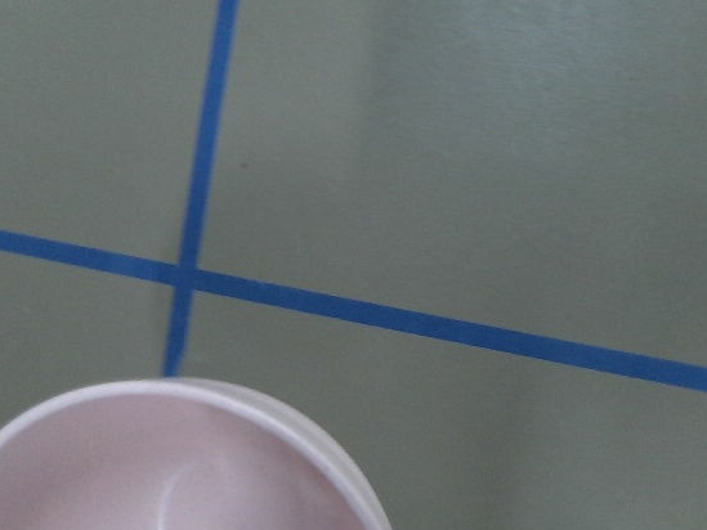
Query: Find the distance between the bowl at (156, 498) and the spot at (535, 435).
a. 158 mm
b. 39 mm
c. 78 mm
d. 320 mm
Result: a
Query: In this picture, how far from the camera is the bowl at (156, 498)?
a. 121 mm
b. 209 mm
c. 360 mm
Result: b
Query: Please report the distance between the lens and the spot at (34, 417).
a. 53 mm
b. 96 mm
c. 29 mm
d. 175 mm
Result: d
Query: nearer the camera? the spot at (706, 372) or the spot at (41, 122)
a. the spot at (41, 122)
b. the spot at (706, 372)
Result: b
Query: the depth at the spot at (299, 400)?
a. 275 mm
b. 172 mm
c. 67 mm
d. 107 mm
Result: a
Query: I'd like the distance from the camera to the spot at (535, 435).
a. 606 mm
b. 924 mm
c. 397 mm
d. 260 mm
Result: d
